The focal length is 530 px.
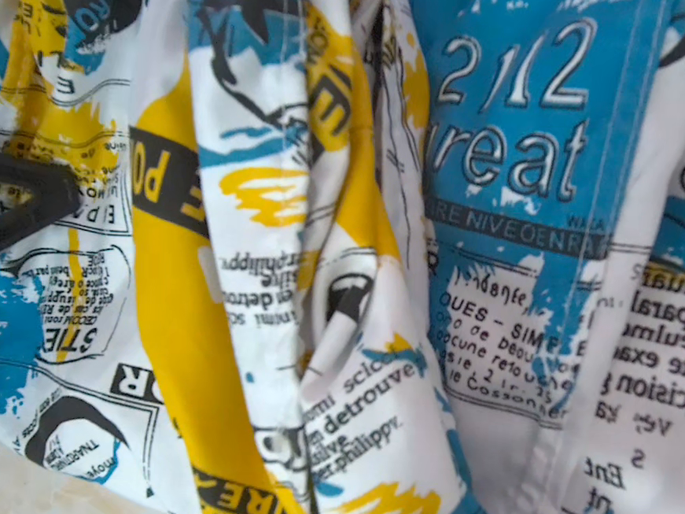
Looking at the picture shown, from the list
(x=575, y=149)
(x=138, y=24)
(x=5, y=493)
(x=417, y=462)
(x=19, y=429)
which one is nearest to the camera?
(x=417, y=462)

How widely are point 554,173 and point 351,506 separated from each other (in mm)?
90

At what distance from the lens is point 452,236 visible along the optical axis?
148 millimetres

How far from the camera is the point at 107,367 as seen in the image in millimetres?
228

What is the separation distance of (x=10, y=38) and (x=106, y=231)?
0.266 ft

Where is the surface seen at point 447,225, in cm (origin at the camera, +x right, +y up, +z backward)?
(3.1, 0.8, -14.9)

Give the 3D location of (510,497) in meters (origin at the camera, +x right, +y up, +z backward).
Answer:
(0.044, -0.059, -0.127)

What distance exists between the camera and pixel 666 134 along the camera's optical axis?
0.11 metres

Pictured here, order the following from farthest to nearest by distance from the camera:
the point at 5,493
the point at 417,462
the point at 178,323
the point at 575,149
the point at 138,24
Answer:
1. the point at 5,493
2. the point at 138,24
3. the point at 178,323
4. the point at 575,149
5. the point at 417,462

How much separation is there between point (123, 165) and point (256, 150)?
5.03 inches

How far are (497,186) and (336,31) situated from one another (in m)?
0.05

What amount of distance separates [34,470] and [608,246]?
0.29 m

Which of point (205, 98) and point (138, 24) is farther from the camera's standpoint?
point (138, 24)

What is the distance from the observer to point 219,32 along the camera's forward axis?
12.4cm

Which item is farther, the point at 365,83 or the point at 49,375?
the point at 49,375

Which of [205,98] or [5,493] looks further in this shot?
[5,493]

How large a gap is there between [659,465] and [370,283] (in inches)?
3.22

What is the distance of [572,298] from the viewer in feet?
0.41

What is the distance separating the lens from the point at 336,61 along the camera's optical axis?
0.416 feet

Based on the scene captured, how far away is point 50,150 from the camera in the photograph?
9.86 inches

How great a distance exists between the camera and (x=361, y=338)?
11.7 cm

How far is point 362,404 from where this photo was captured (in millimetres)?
114

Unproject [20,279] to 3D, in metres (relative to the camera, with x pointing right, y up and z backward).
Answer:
(-0.126, -0.011, -0.250)
